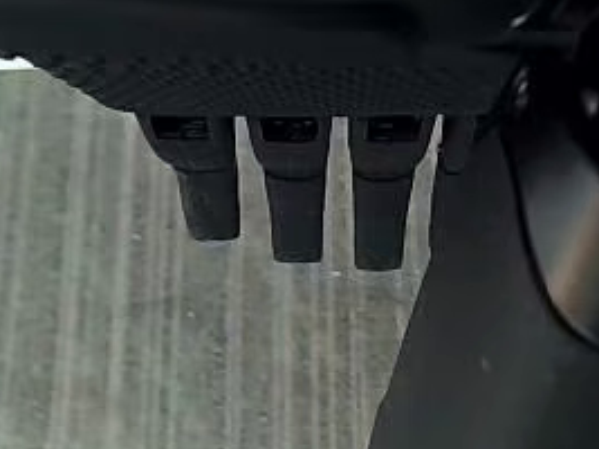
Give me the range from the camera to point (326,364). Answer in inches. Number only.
24.3
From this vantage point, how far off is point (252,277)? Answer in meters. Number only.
0.645
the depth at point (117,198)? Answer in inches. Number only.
26.8
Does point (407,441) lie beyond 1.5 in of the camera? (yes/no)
Yes.
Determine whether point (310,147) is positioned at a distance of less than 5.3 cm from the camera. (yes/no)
No.
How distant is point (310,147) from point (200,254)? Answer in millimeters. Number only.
539
